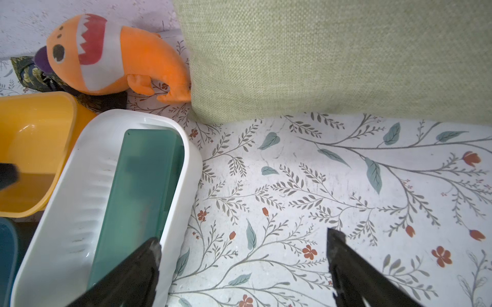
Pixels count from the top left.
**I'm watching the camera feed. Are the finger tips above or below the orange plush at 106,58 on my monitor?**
below

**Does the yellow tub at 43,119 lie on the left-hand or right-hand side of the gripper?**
left

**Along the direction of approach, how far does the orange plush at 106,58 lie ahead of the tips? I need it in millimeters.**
210mm

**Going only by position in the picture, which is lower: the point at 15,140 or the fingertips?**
the fingertips

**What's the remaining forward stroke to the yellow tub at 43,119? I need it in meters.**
0.240m

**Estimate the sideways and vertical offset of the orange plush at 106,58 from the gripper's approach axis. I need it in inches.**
left by 7.8in, then up by 3.5in

